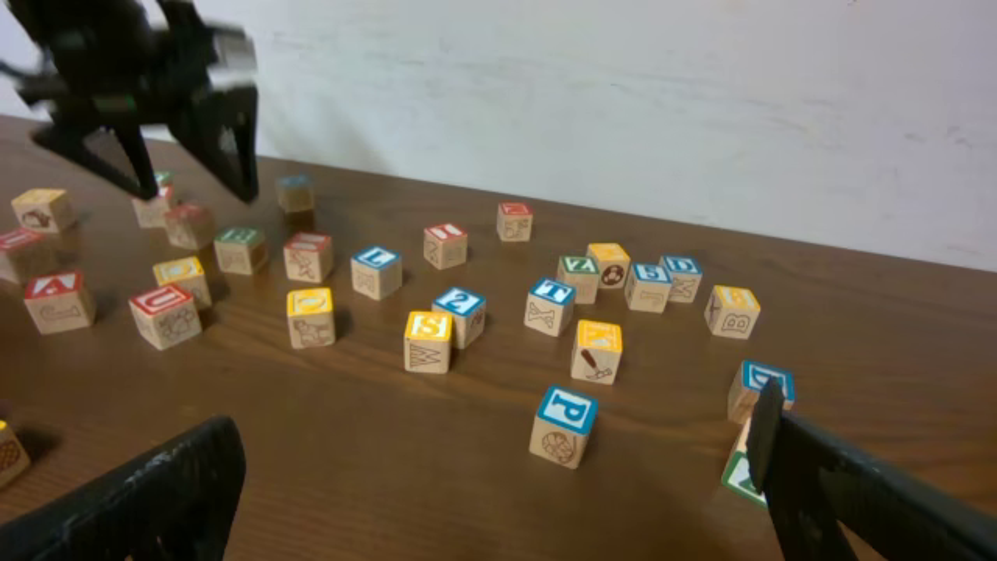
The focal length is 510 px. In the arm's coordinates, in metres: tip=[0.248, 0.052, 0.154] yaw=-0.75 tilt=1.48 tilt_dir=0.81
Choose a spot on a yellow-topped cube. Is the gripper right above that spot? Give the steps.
Yellow-topped cube: at (309, 303)
Where the gripper would land: below the picture
Offset right in the picture ≈ -0.124 m
Offset up in the picture ≈ 0.233 m
Picture right, in the arm's axes = (cos(yaw), sin(yaw)) = (cos(-0.75), sin(-0.75)) = (0.732, -0.682)
Picture up, in the arm's axes = (-sin(yaw), cos(yaw)) = (0.682, 0.732)
Move = offset right * picture right + offset up * picture up = -0.124 * (0.732, -0.682) + 0.233 * (0.682, 0.732) = (0.068, 0.255) m
Target = tip + move = (0.248, 0.052) + (0.068, 0.255) = (0.316, 0.307) m
Length of the move = sqrt(0.068^2 + 0.255^2) = 0.264 m
Lined up (within 0.02 m)? 0.264 >= 0.02, so no
